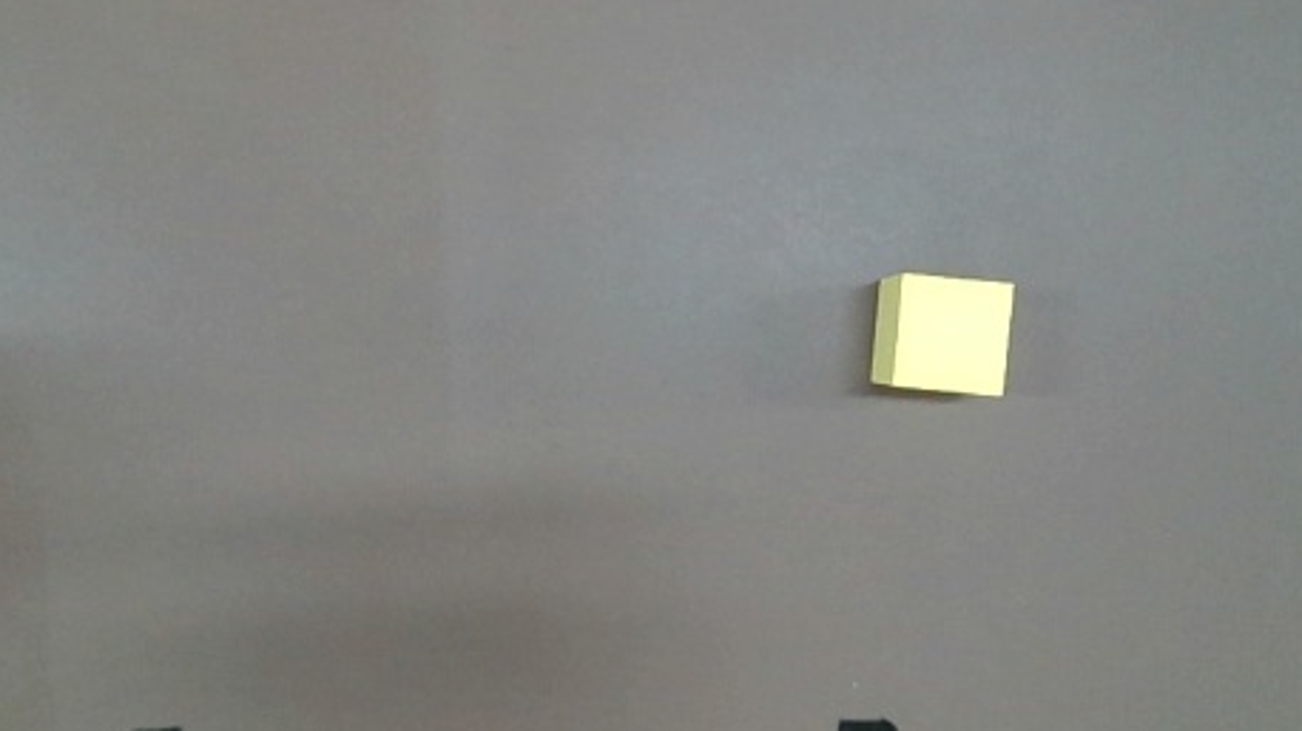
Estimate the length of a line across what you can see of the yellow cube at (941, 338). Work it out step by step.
Physical size ≈ 6.2 cm
Edges: (937, 391), (947, 278)
Size in pixels = √((947 - 937)² + (391 - 278)²) = 113 px
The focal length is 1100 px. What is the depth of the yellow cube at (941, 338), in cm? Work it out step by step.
Depth = focal length · physical size / size in pixels = 1100 · 6.2 / 113 = 60.4 cm
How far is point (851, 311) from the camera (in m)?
0.659
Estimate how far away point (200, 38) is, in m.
0.678
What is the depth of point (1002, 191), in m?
0.653
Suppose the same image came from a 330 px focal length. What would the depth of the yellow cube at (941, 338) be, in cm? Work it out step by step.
Depth = focal length · physical size / size in pixels = 330 · 6.2 / 113 = 18.1 cm
